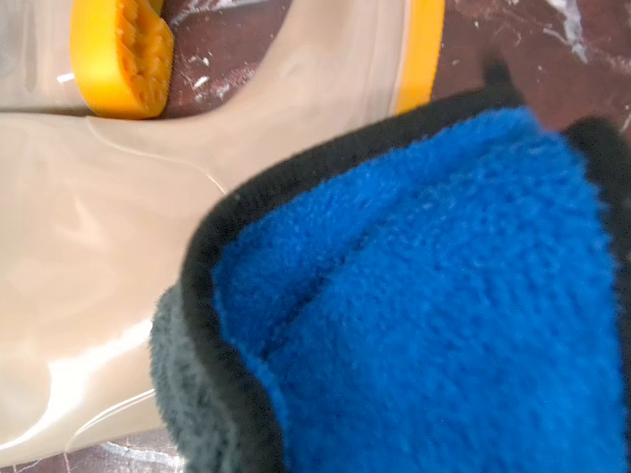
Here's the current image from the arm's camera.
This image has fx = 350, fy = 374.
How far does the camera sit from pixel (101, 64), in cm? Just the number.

17.8

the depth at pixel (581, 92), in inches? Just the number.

8.6

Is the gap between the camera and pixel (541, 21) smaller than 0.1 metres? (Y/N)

N

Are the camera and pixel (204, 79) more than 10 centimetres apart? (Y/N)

Y

